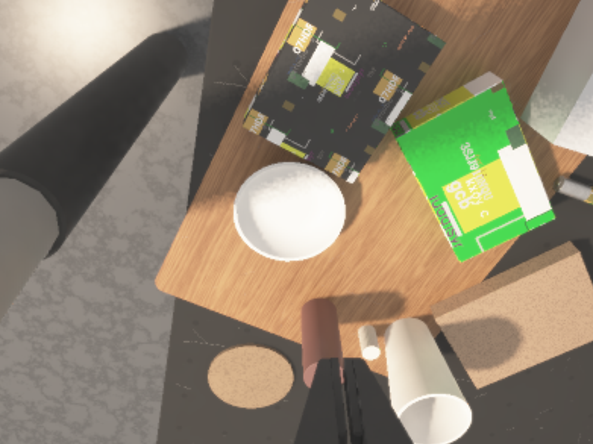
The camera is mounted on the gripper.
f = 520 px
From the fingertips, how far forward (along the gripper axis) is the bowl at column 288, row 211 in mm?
324

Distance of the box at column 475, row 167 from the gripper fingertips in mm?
338

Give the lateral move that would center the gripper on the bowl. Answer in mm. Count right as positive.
-15

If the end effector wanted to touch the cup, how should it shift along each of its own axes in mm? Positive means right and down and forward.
98, 246, 240

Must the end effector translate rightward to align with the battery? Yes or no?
yes

